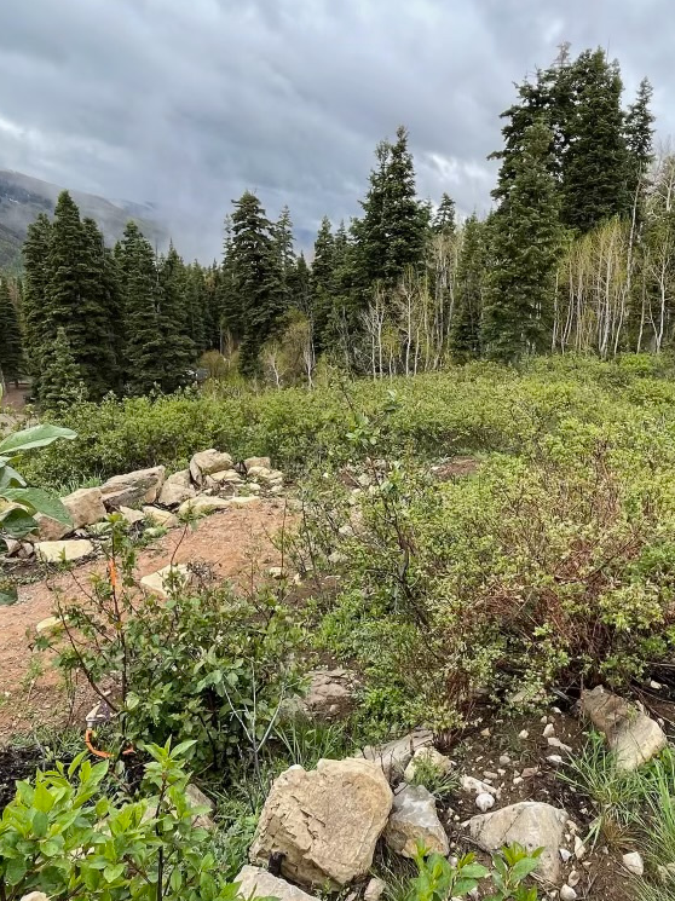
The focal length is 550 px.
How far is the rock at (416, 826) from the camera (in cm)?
211.7
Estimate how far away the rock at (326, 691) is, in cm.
317.7
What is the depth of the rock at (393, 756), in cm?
257.2
